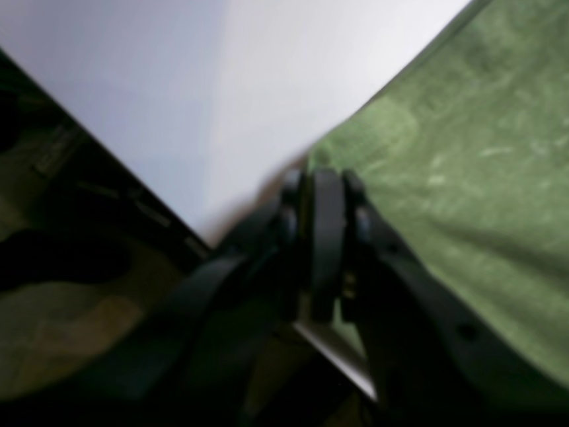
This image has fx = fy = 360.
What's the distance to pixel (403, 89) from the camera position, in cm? 13.9
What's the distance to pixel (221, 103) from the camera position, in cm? 14.8
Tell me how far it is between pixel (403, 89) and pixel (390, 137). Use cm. 1.9
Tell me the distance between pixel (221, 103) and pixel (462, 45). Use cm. 9.8
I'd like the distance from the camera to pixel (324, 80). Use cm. 14.3
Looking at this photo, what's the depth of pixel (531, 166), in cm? 13.5
